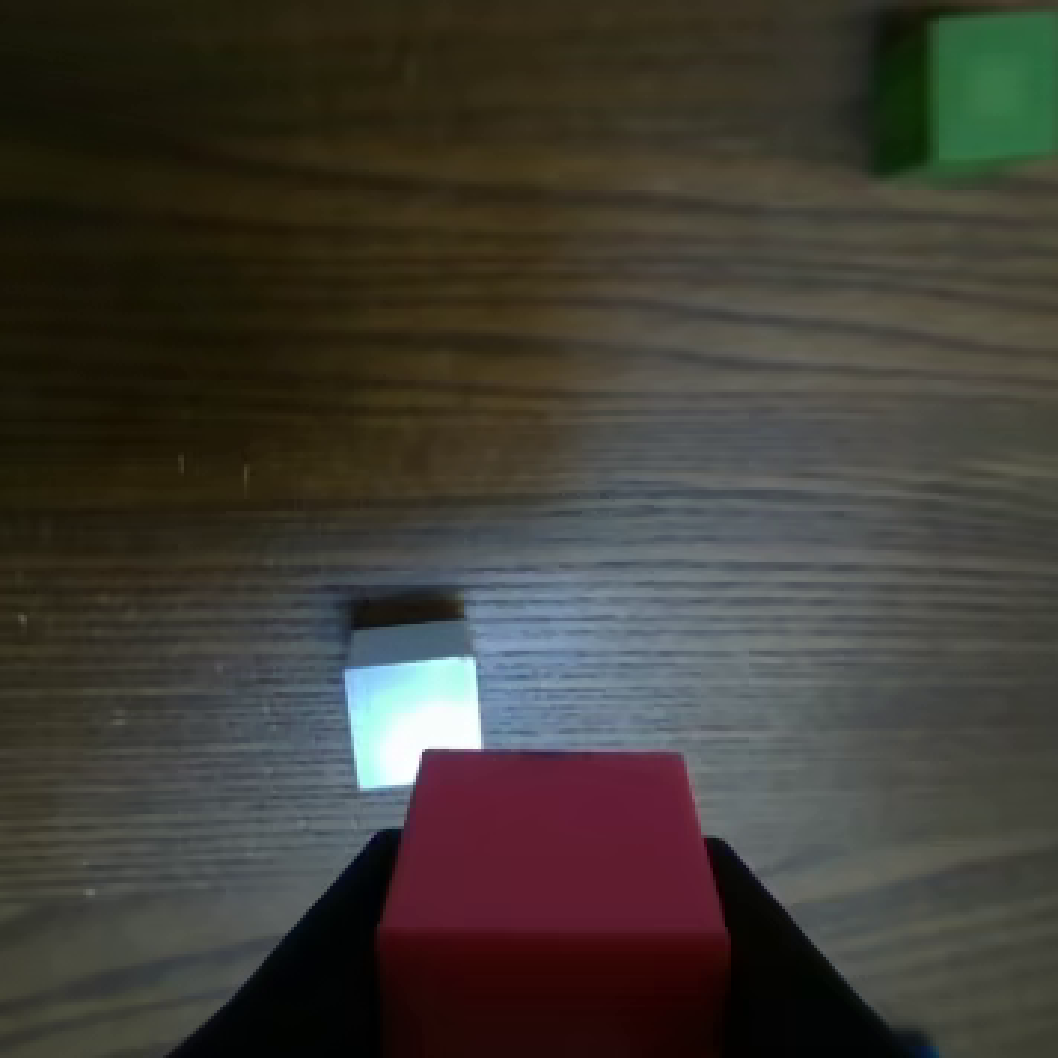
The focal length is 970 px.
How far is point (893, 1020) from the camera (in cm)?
25.2
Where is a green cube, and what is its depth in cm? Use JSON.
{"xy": [970, 78], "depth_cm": 18.4}
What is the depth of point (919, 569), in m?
0.23
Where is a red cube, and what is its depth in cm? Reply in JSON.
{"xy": [554, 940], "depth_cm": 7.4}
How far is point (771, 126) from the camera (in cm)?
20.7
